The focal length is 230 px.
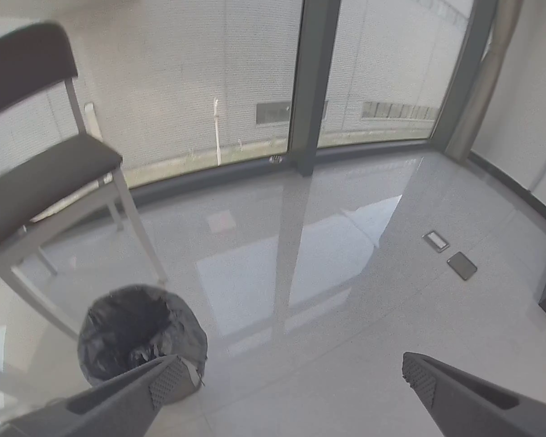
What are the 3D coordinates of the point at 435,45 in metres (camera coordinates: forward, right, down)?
(1.221, 1.115, -1.267)

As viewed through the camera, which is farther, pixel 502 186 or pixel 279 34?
pixel 502 186

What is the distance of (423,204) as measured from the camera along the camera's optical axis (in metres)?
1.143

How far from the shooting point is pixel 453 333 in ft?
1.961

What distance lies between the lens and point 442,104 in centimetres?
163.9

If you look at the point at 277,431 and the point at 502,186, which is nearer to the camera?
the point at 277,431

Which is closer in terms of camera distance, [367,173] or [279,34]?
[279,34]

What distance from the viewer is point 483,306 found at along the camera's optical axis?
666 mm

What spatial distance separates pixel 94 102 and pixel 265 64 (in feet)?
2.386

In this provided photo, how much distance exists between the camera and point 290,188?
3.818ft

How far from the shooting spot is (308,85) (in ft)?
3.231

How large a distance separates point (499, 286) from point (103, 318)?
1.417 m

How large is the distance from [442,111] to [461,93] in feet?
0.785

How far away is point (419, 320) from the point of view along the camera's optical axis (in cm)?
64.2

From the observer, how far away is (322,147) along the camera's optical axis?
1387 millimetres

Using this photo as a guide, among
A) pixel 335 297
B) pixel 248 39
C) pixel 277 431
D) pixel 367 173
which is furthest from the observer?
pixel 367 173

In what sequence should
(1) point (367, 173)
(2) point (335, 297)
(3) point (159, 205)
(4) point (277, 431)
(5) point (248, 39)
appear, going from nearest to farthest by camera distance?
(4) point (277, 431)
(2) point (335, 297)
(5) point (248, 39)
(3) point (159, 205)
(1) point (367, 173)

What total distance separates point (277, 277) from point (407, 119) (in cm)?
162.1

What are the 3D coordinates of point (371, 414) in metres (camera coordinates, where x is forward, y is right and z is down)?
(0.445, 0.248, 0.501)

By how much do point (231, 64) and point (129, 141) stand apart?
0.537m

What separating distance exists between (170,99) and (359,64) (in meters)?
0.991

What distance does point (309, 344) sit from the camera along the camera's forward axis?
600 millimetres

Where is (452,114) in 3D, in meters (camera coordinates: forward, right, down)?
(1.591, 1.513, -0.934)
